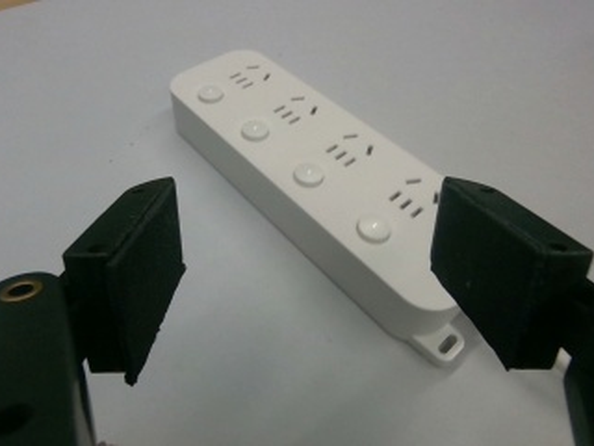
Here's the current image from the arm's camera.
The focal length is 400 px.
nearest pick (pixel 509,147, the round switches at 374,227) = round switches at 374,227
distant one of pixel 413,355, pixel 271,220 = pixel 271,220
distance from camera to pixel 297,389 (cm) = 17
pixel 192,97-pixel 344,324 closer to camera = pixel 344,324
